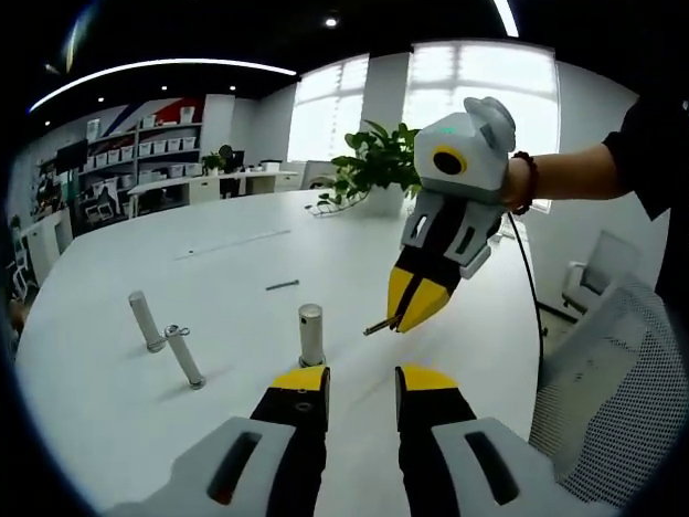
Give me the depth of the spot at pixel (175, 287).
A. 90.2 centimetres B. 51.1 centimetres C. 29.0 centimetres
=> C. 29.0 centimetres
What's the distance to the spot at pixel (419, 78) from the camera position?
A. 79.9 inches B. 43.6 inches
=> A. 79.9 inches
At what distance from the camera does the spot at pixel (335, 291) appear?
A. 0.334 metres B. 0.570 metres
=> A. 0.334 metres
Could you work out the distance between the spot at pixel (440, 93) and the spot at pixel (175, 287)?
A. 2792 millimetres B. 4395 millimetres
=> A. 2792 millimetres
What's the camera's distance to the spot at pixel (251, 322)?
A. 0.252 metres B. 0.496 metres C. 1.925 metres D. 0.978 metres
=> A. 0.252 metres
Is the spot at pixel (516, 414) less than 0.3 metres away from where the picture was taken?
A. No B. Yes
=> B. Yes
